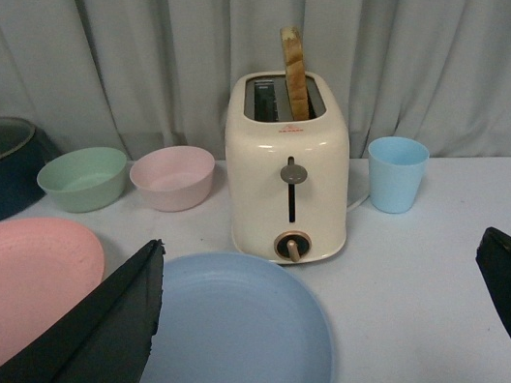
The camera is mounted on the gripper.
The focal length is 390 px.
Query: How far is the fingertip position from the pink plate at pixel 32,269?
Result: 449 mm.
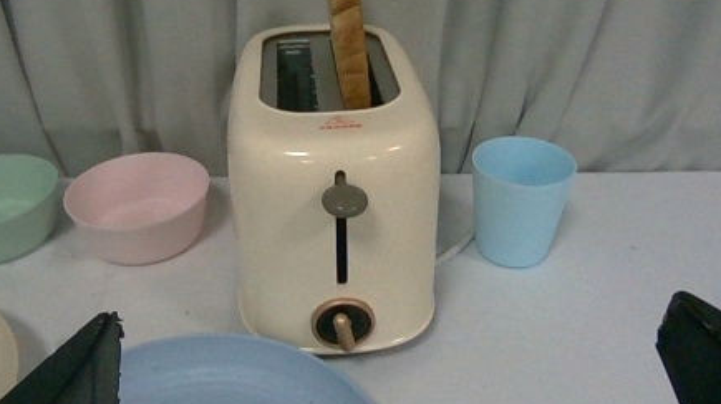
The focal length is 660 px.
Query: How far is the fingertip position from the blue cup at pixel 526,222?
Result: 409 mm.
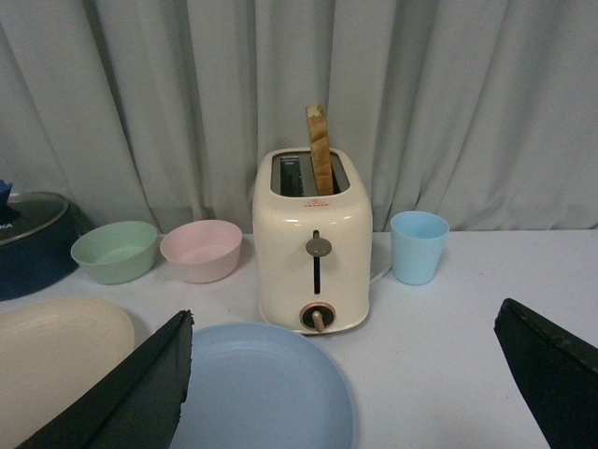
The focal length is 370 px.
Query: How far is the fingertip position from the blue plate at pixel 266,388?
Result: 307 mm.
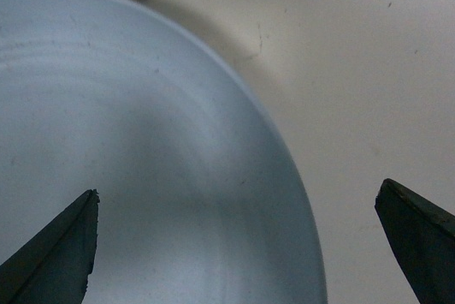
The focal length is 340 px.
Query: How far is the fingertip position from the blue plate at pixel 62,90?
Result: 92 mm.
